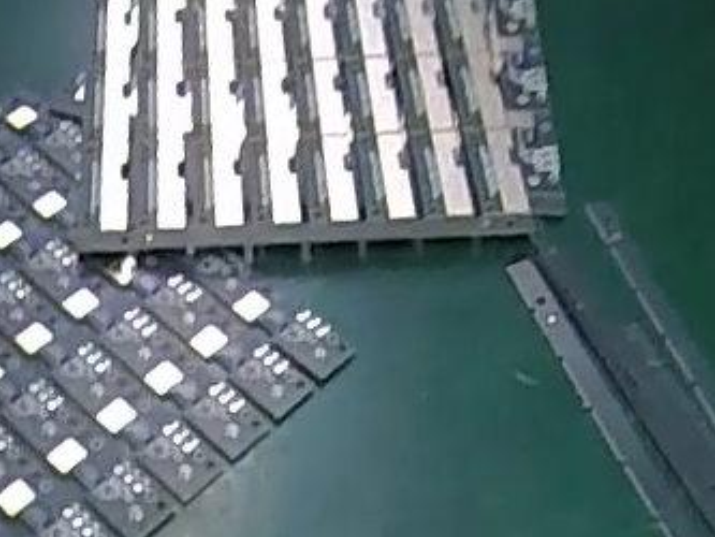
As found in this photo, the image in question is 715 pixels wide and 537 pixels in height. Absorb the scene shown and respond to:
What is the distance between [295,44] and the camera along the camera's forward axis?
0.286 metres

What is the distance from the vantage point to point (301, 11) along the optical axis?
29.5 cm

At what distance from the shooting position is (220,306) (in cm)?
24.9

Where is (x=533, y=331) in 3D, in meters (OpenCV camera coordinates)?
(0.036, 0.013, 0.251)

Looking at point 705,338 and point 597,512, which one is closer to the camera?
point 597,512

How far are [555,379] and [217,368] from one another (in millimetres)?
67

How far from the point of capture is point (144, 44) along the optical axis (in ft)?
0.934

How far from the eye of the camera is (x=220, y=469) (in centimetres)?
22.8

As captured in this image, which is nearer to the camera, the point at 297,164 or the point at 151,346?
the point at 151,346

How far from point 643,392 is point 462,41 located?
9.6cm

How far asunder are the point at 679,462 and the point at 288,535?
0.075 metres

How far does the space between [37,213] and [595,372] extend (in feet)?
0.401

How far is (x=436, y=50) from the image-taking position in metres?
0.290

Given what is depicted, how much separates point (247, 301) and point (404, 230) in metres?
0.037

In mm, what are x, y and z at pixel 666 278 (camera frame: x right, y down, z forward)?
(65, 2, 265)

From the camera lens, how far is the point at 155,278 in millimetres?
252

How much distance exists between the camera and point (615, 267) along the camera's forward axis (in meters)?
0.265

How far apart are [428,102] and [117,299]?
8.5cm

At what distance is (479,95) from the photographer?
28.1cm

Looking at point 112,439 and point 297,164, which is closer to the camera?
point 112,439

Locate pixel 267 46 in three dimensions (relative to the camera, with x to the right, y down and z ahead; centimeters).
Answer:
(-2.1, -5.2, 28.5)
